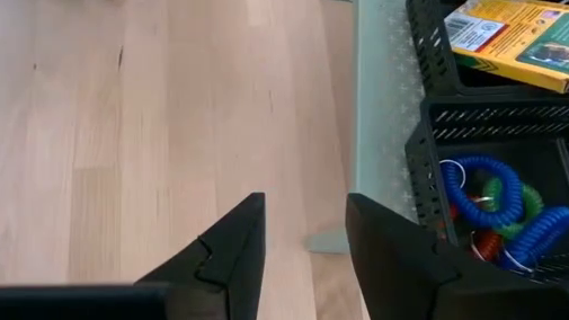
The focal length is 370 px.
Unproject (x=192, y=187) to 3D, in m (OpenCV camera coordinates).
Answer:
(-0.096, 0.028, 0.378)

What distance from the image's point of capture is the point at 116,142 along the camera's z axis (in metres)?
0.376

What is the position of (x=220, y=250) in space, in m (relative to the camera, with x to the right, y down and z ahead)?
(-0.012, 0.017, 0.069)

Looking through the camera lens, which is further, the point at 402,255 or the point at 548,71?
the point at 548,71

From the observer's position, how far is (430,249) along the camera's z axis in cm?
7.1

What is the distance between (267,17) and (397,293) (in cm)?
41.7

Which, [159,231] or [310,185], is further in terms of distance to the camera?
[310,185]

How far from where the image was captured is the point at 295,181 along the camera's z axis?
398 mm

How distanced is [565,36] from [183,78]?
0.338 metres

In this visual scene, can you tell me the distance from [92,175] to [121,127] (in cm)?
5.6

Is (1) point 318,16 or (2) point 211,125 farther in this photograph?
(1) point 318,16

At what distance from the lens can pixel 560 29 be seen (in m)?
0.235

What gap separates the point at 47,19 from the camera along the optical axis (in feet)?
1.292

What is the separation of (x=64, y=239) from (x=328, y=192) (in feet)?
0.875

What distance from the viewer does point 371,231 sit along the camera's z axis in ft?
0.283

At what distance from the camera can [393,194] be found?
248mm

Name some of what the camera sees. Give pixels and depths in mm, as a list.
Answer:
- yellow-green card box (534, 38): 236 mm

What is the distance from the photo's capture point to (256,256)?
0.278ft
